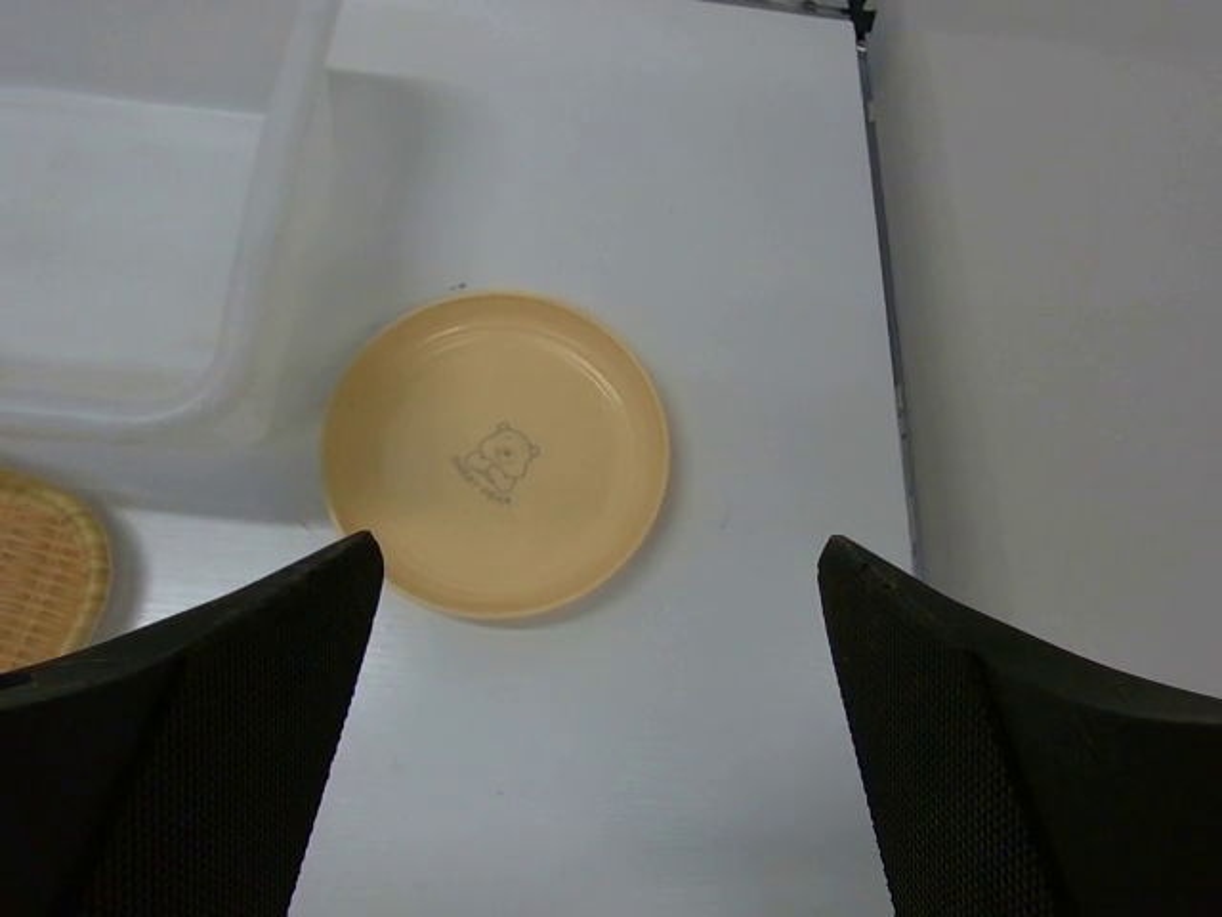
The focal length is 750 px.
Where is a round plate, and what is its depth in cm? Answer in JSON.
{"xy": [499, 440], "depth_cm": 45.3}
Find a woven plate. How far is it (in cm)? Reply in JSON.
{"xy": [52, 543], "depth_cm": 39.7}
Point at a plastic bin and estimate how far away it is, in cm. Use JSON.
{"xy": [155, 115], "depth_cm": 49.5}
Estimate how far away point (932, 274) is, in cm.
50.3
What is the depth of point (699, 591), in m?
0.443
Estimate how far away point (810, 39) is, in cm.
59.6
